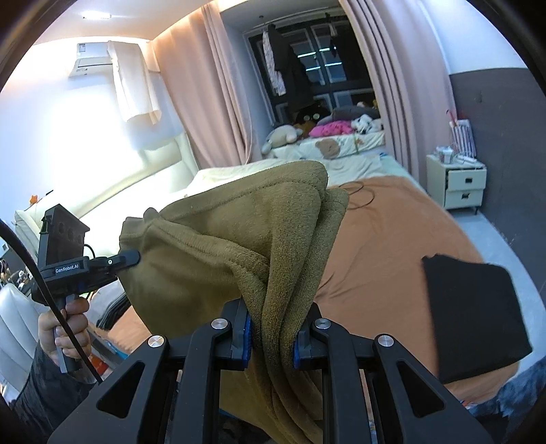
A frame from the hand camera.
the point at column 191, row 349 depth (from camera) - 6.1 centimeters
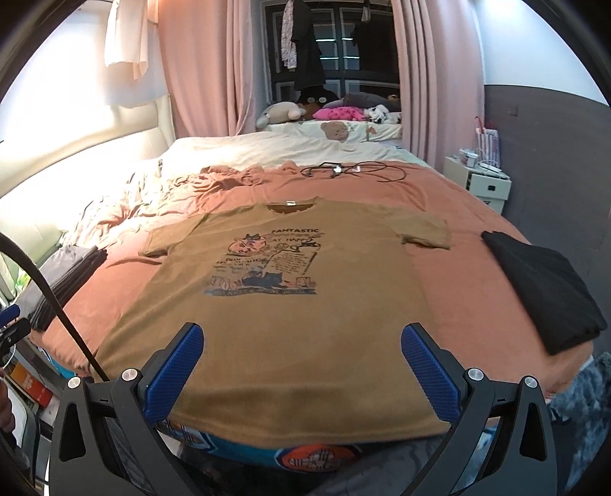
the white bedside cabinet at column 483, row 185 depth (from camera) - 124.2 centimeters
